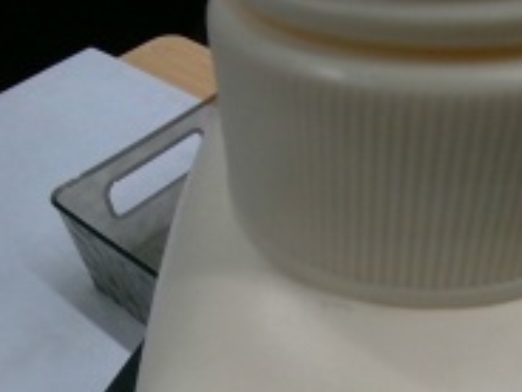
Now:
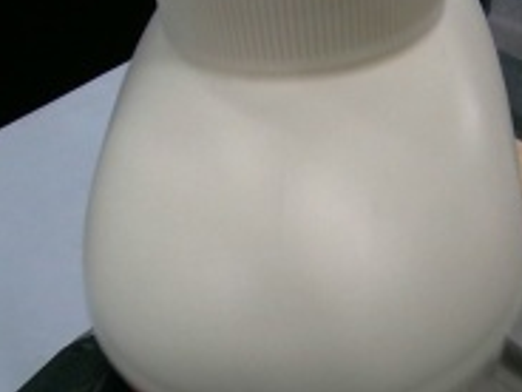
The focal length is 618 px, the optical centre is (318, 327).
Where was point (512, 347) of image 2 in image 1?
hidden
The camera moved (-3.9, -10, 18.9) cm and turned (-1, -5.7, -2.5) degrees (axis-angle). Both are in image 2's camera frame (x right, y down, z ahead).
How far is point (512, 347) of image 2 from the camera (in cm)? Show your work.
Same point in image 1: hidden, so can't triangulate
Estimated depth ≈ 26.2 cm
